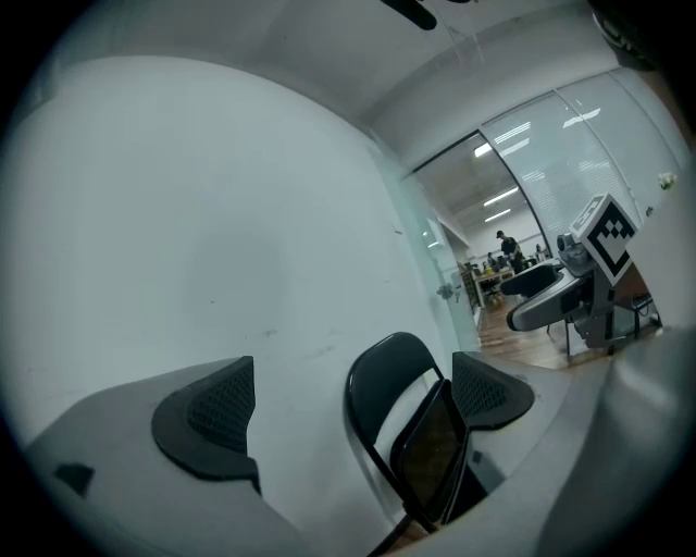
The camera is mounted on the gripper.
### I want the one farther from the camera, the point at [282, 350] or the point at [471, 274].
The point at [471, 274]

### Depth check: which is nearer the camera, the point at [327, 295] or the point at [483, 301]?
The point at [327, 295]

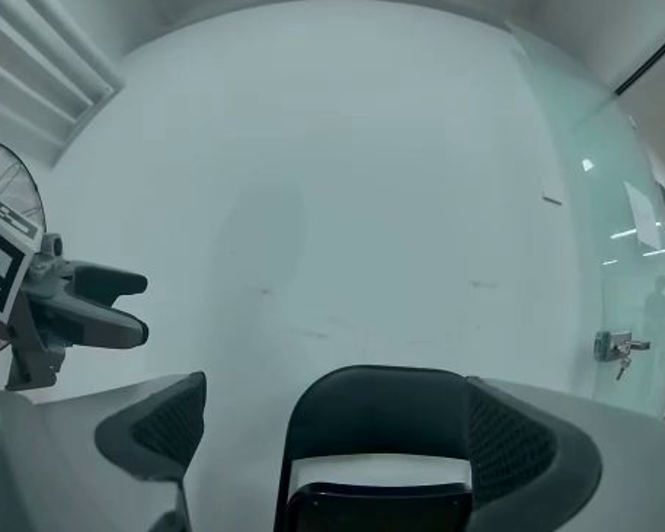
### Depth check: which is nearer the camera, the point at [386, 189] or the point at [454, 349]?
The point at [454, 349]

